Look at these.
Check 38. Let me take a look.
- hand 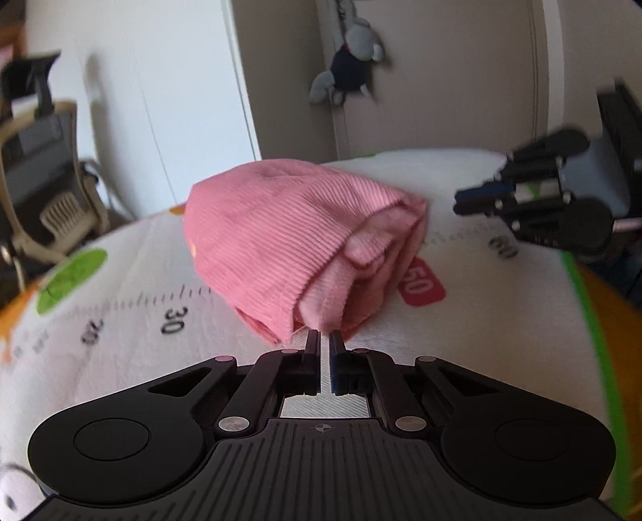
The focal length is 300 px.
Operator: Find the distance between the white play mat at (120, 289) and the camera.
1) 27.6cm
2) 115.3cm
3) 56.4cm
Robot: 1) 27.6cm
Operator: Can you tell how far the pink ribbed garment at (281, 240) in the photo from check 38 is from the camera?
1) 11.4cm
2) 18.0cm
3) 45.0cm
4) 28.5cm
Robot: 2) 18.0cm
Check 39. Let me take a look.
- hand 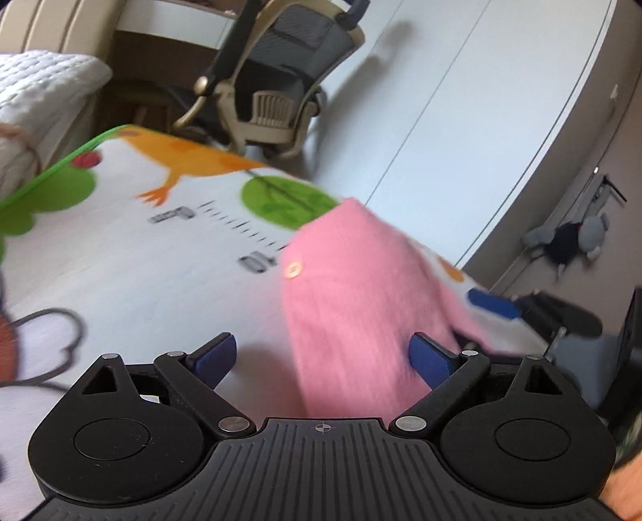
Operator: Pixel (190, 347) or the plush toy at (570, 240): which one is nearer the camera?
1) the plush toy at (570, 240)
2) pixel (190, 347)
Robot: 2) pixel (190, 347)
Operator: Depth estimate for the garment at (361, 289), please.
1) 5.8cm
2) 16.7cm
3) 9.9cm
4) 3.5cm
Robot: 2) 16.7cm
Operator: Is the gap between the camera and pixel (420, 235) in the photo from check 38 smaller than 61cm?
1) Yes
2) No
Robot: 1) Yes
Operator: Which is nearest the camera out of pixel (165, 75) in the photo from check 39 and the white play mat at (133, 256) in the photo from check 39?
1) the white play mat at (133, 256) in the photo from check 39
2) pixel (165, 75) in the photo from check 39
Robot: 1) the white play mat at (133, 256) in the photo from check 39
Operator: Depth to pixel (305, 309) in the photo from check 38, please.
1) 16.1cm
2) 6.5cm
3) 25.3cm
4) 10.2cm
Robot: 1) 16.1cm
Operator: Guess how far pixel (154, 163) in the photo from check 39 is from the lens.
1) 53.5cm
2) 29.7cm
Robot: 2) 29.7cm
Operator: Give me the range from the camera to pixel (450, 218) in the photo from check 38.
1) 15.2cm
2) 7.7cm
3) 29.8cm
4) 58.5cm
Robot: 3) 29.8cm
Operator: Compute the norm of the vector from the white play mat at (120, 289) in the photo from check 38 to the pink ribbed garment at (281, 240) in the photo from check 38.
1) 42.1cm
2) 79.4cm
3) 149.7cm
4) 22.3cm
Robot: 4) 22.3cm
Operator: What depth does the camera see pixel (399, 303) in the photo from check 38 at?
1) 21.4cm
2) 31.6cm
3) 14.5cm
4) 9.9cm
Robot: 1) 21.4cm
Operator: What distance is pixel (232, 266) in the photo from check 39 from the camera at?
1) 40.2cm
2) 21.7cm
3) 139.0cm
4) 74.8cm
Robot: 2) 21.7cm
